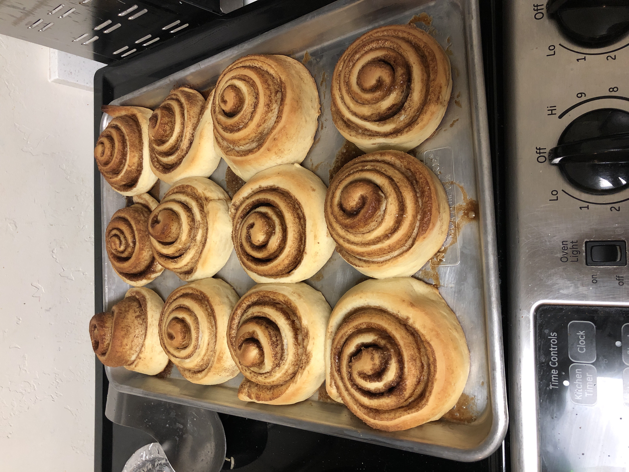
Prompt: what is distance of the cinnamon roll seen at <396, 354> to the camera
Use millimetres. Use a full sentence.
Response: Relative to the camera, the cinnamon roll seen at <396, 354> sits at a depth of 382 mm.

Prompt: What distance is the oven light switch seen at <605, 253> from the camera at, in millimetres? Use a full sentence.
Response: From the lens, the oven light switch seen at <605, 253> is about 318 mm away.

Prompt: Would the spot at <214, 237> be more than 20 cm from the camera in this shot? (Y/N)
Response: Y

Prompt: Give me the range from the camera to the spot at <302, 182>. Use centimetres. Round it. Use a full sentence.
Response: Looking through the camera, the spot at <302, 182> is about 45 cm away.

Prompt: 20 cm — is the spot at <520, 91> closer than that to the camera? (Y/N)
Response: N

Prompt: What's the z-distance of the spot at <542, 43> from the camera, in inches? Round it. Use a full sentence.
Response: From where the picture was taken, the spot at <542, 43> is about 13 in away.

